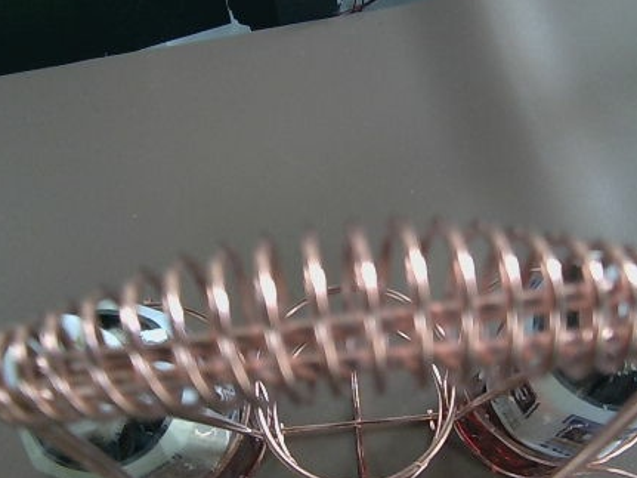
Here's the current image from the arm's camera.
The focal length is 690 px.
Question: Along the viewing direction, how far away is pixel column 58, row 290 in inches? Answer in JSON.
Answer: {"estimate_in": 16.8}

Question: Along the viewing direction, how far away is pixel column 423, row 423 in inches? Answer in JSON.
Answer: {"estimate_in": 14.9}

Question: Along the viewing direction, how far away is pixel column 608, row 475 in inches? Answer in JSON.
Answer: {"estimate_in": 14.3}

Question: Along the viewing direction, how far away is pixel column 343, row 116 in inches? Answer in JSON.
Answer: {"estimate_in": 18.3}

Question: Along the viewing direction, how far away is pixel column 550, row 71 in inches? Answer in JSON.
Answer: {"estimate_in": 18.4}

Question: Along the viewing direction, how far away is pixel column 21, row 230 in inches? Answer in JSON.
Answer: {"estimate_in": 17.5}

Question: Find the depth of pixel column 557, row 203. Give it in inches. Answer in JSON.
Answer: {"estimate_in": 16.9}

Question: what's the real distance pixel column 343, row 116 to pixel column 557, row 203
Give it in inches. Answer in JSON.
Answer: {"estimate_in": 5.9}

